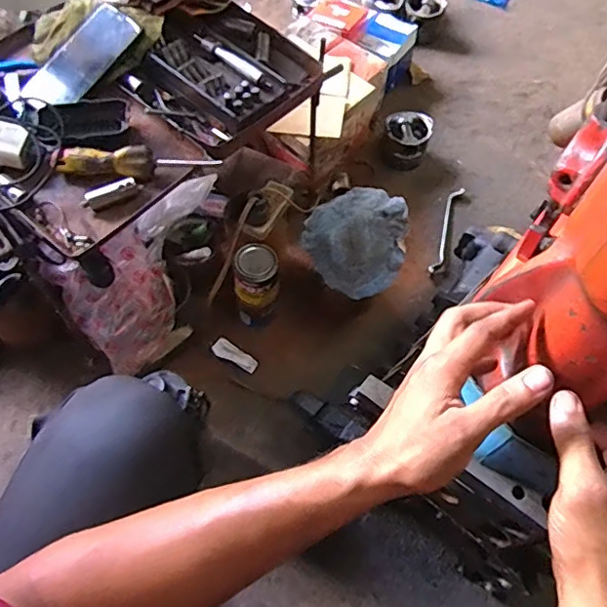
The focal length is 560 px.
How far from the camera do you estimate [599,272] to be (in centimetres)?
31.8

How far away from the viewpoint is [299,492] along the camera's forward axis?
1.170ft

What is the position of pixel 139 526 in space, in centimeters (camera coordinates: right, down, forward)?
(-10.7, 14.6, 36.6)

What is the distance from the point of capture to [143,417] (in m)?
0.46

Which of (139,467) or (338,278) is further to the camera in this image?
(338,278)

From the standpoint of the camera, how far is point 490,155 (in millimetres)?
1249

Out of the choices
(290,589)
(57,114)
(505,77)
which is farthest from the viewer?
(505,77)

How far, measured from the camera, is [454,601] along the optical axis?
2.522ft

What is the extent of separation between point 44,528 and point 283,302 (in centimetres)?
63.3

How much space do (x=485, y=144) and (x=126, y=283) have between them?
0.85 metres

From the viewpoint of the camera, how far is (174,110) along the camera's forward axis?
723 mm

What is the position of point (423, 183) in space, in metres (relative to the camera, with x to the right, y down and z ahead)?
(0.245, -0.245, 1.154)

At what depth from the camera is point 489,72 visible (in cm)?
133.6

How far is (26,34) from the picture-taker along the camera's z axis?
0.78 metres

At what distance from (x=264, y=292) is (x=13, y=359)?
1.451 feet

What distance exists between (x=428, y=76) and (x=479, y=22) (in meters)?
0.27

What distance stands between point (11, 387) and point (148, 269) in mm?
308

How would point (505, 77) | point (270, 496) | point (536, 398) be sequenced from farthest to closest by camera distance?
point (505, 77) > point (270, 496) > point (536, 398)

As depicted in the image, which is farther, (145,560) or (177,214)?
(177,214)

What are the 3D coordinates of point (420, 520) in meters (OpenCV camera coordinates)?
(0.153, 0.285, 0.731)

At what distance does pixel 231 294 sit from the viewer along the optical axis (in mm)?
965

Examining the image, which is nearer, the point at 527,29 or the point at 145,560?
the point at 145,560

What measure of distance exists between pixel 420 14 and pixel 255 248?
32.45 inches
